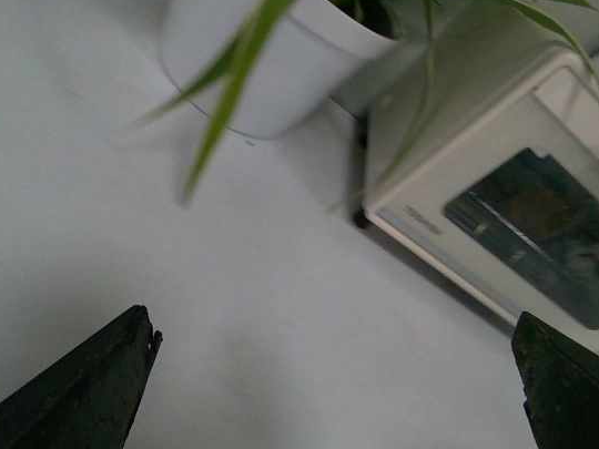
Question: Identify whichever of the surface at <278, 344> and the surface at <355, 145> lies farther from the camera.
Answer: the surface at <355, 145>

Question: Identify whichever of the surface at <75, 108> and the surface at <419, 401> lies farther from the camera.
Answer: the surface at <419, 401>

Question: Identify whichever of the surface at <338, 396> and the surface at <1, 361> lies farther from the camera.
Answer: the surface at <338, 396>

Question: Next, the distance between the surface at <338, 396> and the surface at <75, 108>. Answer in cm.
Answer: roughly 24.8 centimeters

